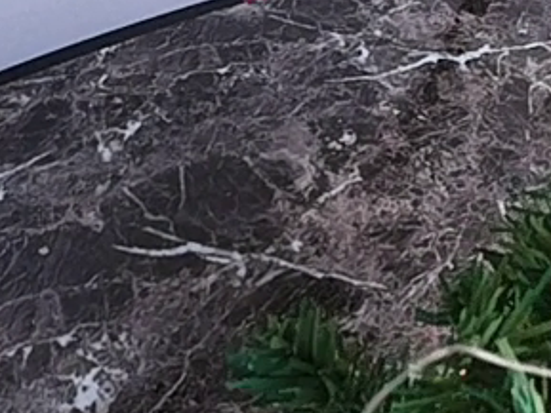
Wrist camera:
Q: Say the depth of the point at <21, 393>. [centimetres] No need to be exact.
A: 32
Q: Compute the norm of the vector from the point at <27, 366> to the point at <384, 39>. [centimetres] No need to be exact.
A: 41
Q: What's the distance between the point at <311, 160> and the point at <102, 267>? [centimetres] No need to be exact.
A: 17
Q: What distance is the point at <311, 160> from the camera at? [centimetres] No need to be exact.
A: 46
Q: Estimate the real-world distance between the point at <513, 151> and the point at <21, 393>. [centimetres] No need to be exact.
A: 41
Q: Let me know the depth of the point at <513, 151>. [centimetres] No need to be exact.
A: 52
